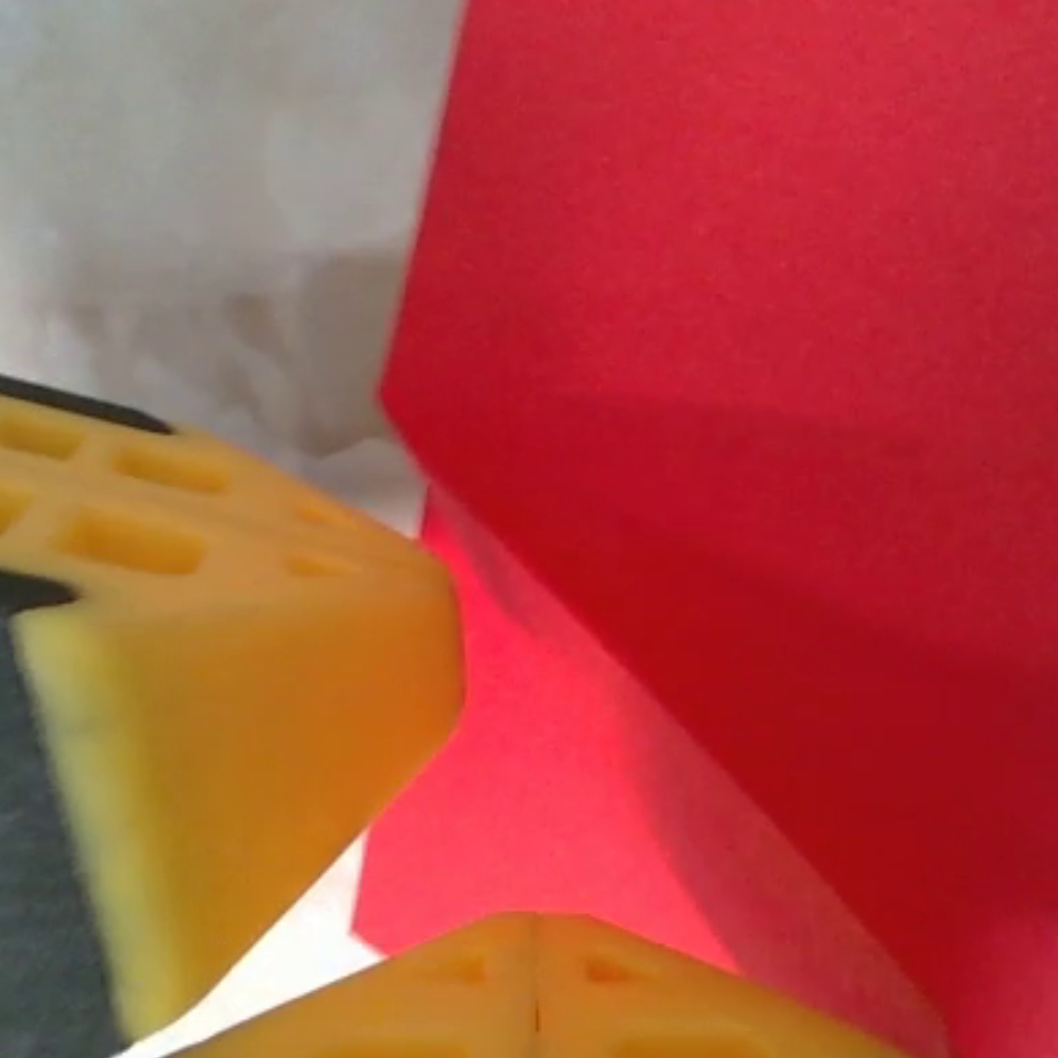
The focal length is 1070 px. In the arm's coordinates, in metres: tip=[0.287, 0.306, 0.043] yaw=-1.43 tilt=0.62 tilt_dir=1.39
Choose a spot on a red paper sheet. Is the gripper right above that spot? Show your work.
Red paper sheet: pixel (907, 308)
Spot straight below the gripper: (702, 819)
Gap right in the picture ≈ 0.018 m
Gap up in the picture ≈ 0.055 m
Picture right, in the arm's axes = (cos(yaw), sin(yaw)) = (cos(-1.43), sin(-1.43)) = (0.140, -0.990)
Picture up, in the arm's axes = (-sin(yaw), cos(yaw)) = (0.990, 0.140)
Move = gap right × picture right + gap up × picture up = 0.018 × (0.140, -0.990) + 0.055 × (0.990, 0.140) = (0.057, -0.010) m
Goal = tip + move = (0.287, 0.306) + (0.057, -0.010) = (0.344, 0.296) m
Length of the move = √(0.057² + (-0.010)²) = 0.058 m
Lined up (within 0.02 m)? 0.058 ≥ 0.02, so no
